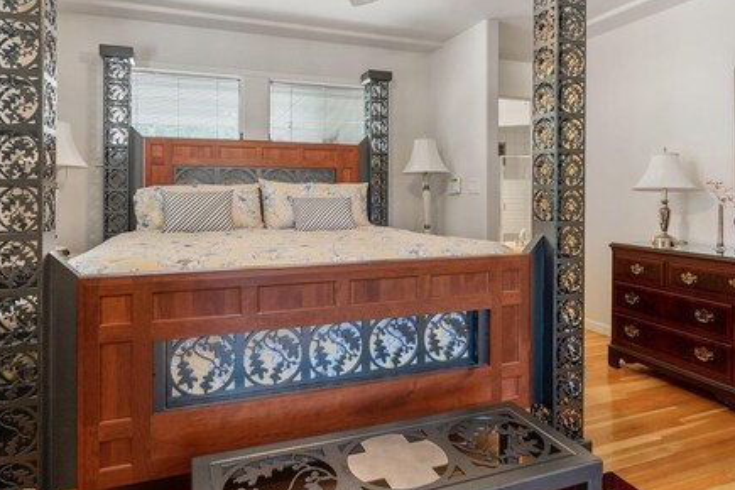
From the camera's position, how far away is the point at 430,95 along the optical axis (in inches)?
187

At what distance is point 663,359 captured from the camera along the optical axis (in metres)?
3.02

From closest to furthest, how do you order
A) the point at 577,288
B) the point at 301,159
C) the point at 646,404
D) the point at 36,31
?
the point at 36,31 → the point at 577,288 → the point at 646,404 → the point at 301,159

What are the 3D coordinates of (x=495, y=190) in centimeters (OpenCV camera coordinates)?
(109, -47, 402)

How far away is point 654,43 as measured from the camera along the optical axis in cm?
352

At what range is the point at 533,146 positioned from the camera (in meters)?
2.21

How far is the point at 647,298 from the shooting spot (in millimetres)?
3115

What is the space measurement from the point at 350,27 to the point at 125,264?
3.12 m

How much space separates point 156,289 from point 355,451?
2.73 feet

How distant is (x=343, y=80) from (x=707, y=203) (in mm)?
3114

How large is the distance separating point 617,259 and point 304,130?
2814 mm

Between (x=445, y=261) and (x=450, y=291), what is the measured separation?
132mm

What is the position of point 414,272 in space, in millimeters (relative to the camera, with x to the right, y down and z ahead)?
(195, 108, 1965)

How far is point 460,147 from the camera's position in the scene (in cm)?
430

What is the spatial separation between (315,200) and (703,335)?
2632 mm

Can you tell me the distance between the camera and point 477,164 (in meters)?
4.07

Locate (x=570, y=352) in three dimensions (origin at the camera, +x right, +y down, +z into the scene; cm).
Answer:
(91, 47, 216)

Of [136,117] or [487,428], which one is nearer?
[487,428]

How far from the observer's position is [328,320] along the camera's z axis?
72.9 inches

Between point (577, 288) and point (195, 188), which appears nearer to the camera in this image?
point (577, 288)

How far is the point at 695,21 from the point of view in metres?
3.20

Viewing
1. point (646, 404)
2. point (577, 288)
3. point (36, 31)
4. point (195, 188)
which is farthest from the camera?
point (195, 188)
